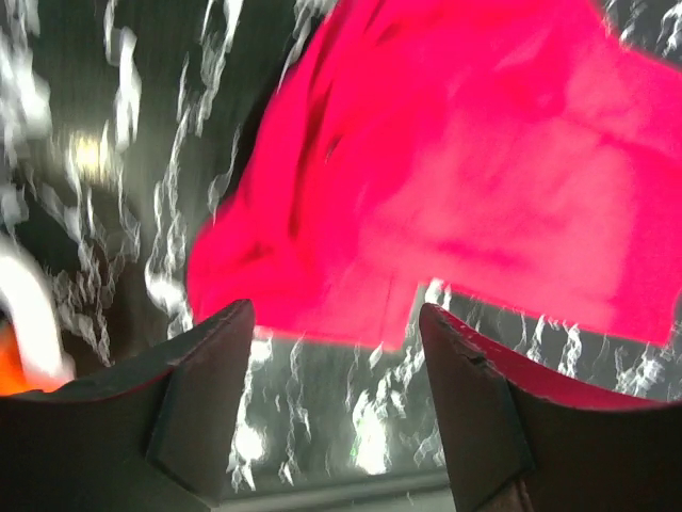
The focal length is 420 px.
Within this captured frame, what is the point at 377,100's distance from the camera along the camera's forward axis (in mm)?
288

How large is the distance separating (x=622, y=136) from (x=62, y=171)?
0.438 metres

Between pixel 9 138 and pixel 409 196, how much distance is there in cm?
25.5

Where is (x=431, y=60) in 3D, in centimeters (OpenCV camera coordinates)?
(6.2, -14.0, 28.9)

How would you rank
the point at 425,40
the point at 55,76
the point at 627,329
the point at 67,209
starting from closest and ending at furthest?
the point at 55,76 < the point at 67,209 < the point at 425,40 < the point at 627,329

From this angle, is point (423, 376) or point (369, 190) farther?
point (423, 376)

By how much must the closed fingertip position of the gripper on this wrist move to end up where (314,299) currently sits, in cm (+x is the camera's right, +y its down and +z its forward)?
(-1.9, 1.1, 17.0)

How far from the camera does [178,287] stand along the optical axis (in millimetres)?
287

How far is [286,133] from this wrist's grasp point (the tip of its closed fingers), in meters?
0.156

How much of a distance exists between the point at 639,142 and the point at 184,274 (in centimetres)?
40.7

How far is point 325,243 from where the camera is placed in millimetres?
307

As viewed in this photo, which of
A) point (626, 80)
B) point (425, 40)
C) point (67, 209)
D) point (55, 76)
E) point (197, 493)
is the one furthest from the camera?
point (626, 80)

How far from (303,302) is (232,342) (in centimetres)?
19.4

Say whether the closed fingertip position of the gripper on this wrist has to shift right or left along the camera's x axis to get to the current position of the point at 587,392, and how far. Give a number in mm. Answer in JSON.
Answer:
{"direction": "right", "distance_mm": 47}

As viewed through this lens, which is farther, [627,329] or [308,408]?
[627,329]

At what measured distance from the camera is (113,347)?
0.285 meters

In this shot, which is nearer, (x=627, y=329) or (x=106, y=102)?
(x=106, y=102)

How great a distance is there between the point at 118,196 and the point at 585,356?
465 mm

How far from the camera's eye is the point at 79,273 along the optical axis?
265mm

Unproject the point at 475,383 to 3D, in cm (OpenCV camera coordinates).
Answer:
(2.9, 2.7, 9.1)

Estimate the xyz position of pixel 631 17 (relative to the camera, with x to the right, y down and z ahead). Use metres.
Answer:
(0.236, -0.198, 0.337)

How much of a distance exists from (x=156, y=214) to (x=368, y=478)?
0.308m

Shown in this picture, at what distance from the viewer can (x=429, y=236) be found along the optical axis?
334 millimetres

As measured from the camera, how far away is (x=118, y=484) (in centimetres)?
6.6

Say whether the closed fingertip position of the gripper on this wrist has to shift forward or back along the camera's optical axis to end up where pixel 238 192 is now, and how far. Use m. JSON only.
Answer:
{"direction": "forward", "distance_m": 0.131}

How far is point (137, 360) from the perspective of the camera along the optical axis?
90 millimetres

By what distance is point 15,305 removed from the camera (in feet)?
0.541
